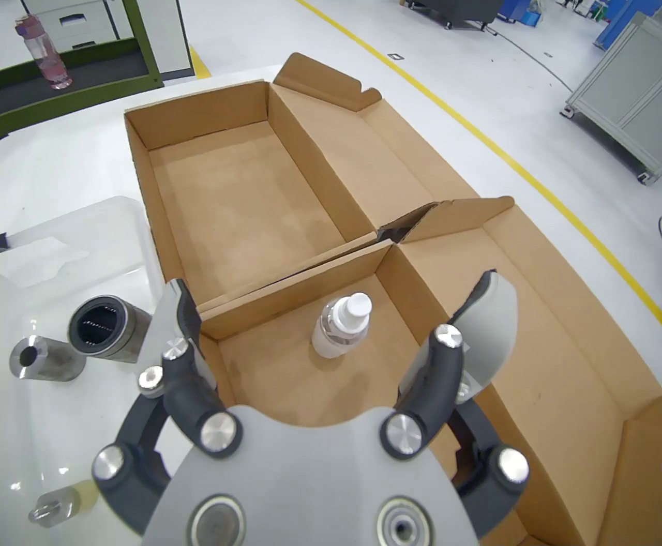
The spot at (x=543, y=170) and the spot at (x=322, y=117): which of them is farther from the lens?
spot at (x=543, y=170)
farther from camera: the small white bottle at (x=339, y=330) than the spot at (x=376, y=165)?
no
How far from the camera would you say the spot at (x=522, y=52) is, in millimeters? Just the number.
2616
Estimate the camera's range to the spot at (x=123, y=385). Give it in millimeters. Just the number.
243
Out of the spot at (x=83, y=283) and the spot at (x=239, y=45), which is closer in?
spot at (x=83, y=283)
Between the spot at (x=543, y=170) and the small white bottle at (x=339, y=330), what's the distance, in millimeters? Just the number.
2056
